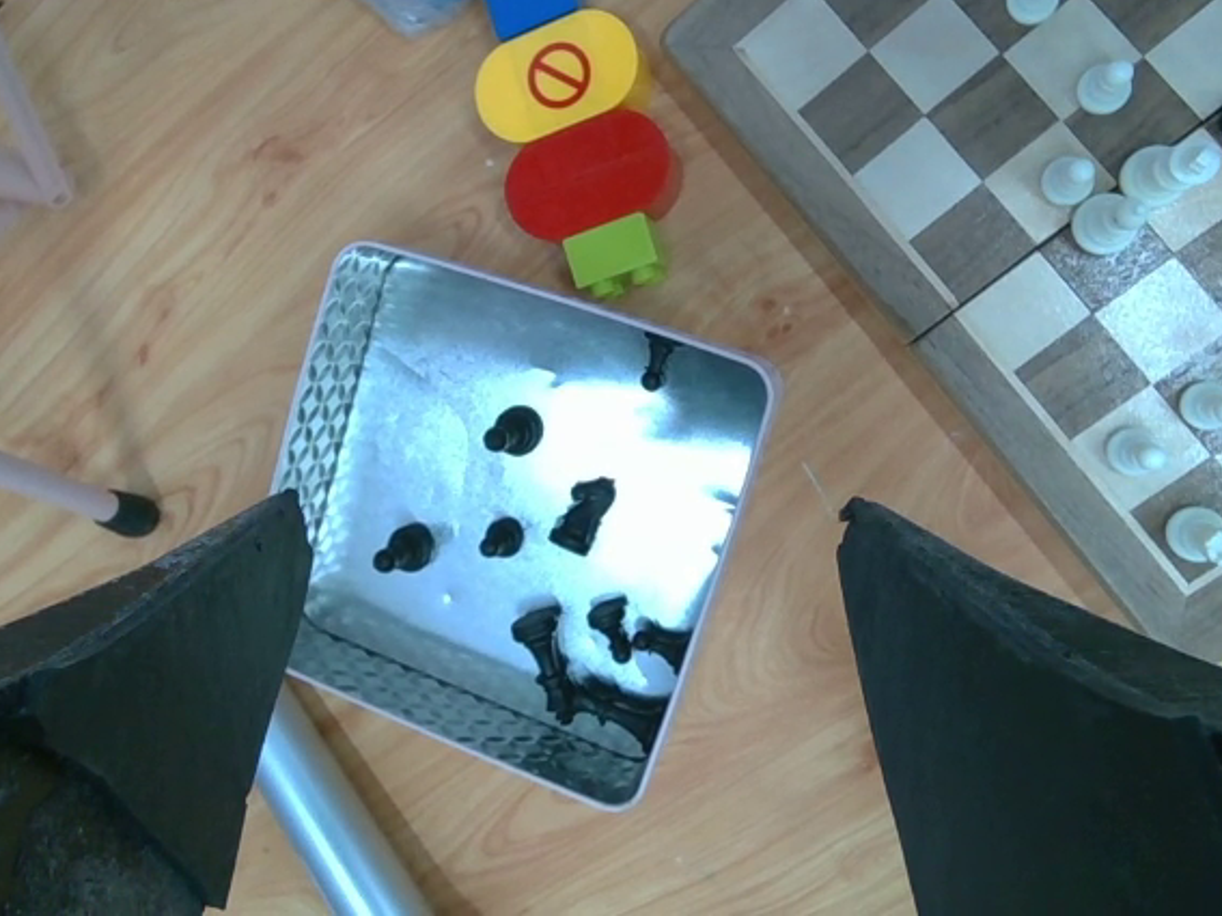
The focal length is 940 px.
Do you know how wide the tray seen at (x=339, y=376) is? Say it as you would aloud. One hundred eighty-two millimetres
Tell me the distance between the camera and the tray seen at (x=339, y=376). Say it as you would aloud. Three hundred eighty-six millimetres
